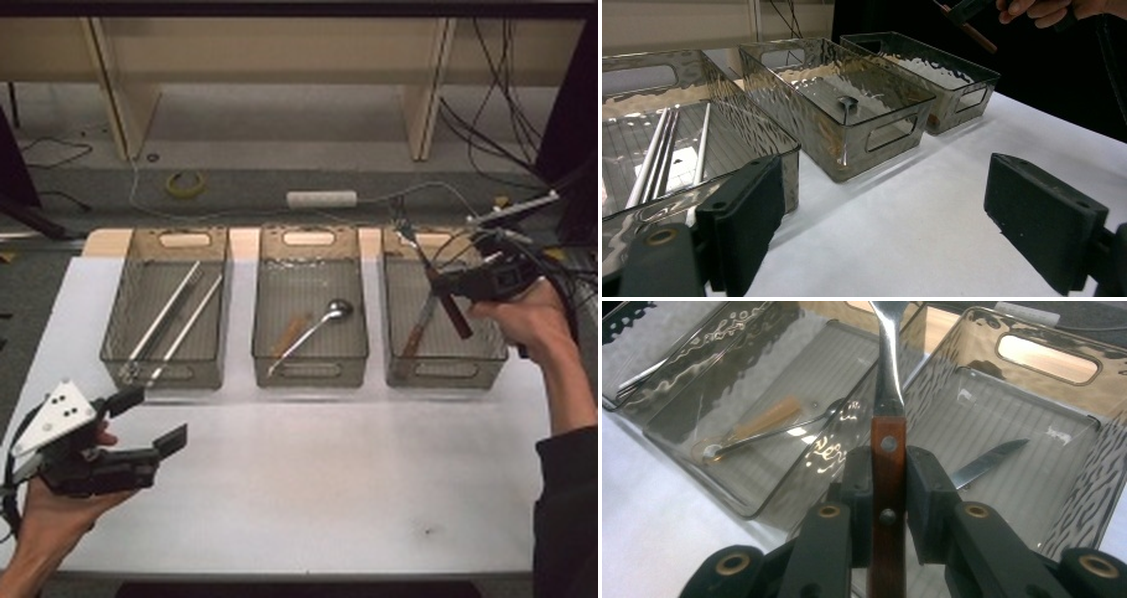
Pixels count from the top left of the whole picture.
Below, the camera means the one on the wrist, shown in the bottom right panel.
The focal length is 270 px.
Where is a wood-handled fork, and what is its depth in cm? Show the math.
Location: (887, 463)
Edges: (871, 449), (906, 449)
Apparent span = 906 - 871 = 35 px
Actual span: about 1.1 cm
Depth = focal length * actual span / apparent span = 270 * 1.1 / 35 = 8.5 cm
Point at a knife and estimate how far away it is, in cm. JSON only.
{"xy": [990, 463], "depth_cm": 25.4}
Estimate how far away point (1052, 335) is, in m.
0.226
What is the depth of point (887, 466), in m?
0.086
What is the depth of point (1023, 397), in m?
0.280
